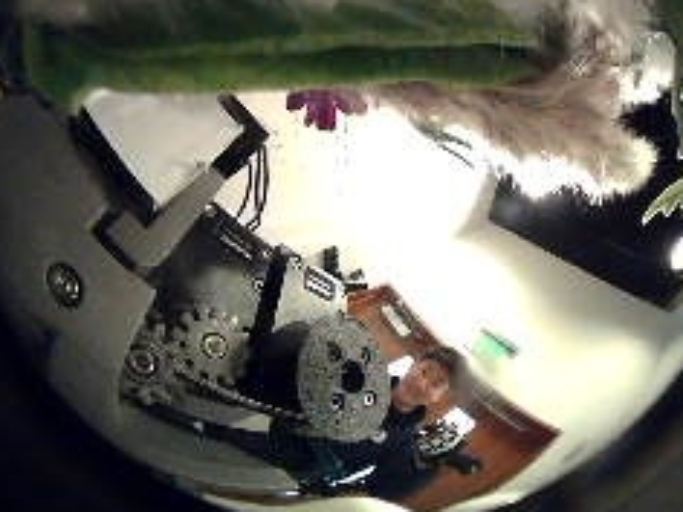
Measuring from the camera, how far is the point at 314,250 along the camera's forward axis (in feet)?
4.59

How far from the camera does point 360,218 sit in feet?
4.49

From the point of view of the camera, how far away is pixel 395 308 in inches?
67.17

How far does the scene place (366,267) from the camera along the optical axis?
5.605 feet
